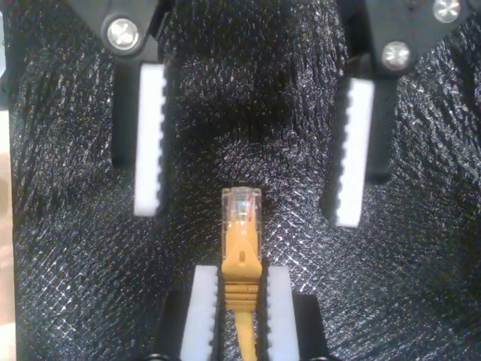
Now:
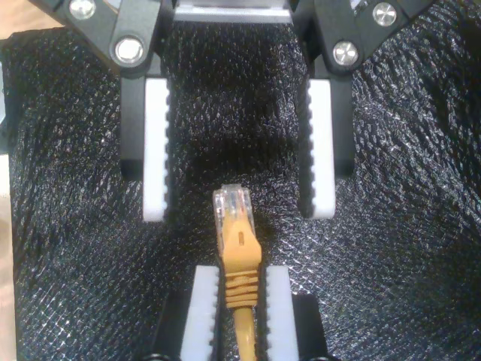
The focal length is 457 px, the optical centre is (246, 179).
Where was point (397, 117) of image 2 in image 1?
[420, 90]
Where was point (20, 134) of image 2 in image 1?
[21, 90]
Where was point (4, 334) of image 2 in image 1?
[2, 297]
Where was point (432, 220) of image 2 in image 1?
[450, 199]
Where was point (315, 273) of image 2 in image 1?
[325, 248]
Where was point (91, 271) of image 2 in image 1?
[94, 237]
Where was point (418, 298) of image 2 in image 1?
[431, 278]
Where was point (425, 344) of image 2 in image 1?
[435, 324]
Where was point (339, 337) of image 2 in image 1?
[347, 314]
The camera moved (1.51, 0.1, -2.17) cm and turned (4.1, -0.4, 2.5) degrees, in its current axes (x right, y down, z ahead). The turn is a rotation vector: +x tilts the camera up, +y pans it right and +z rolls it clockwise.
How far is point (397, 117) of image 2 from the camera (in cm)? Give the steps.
Same point in image 1: (420, 90)
Lens distortion: small
With the camera's turn undone = (420, 90) rotated by (-4.1, 0.4, -2.5) degrees = (418, 116)
Disparity in x = 418 - 397 = 21 px
Pixels from centre = 418 - 246 = 172 px
Depth = (focal length * move right - pixels from centre * move ahead) / disparity = (457 * 1.51 - 172 * (-2.17)) / 21 = (690.07 - (-373.24)) / 21 = 1063.31 / 21 = 50.6 cm
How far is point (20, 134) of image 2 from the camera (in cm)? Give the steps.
Same point in image 1: (21, 90)
Lens distortion: small
With the camera's turn undone = (21, 90) rotated by (-4.1, 0.4, -2.5) degrees = (24, 133)
Disparity in x = 24 - 20 = 4 px, too small to triangulate
Estimated depth: about 50.9 cm
